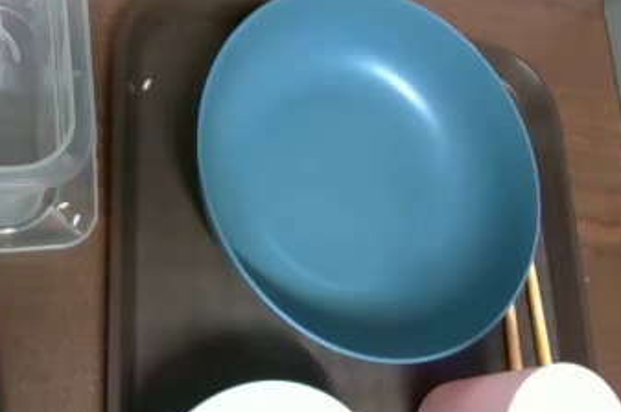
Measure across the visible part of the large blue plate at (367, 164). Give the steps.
Actual size ≈ 19.9 cm
Edge pixels: (250, 16), (485, 330)
Size in pixels = √((485 − 250)² + (330 − 16)²) = 392 px
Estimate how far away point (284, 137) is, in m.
0.34
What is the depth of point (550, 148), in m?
0.41
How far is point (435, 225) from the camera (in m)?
0.36
